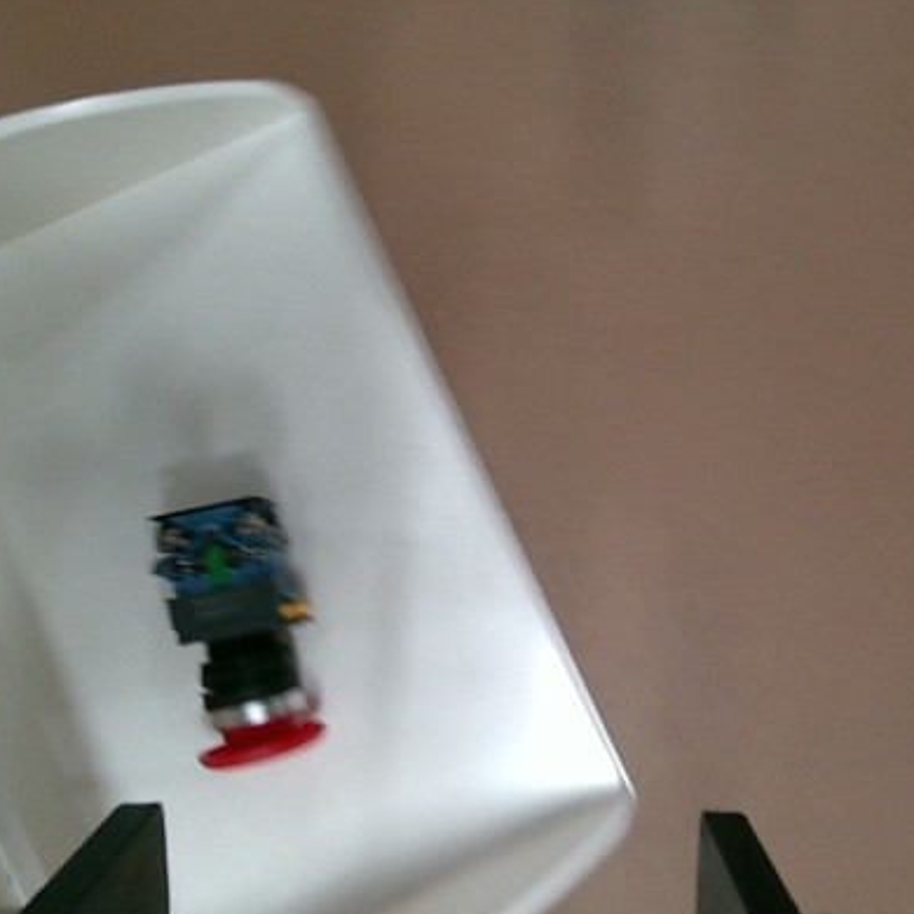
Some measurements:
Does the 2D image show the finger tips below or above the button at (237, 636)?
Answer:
below
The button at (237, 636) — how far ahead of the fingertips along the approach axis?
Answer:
0.131 m
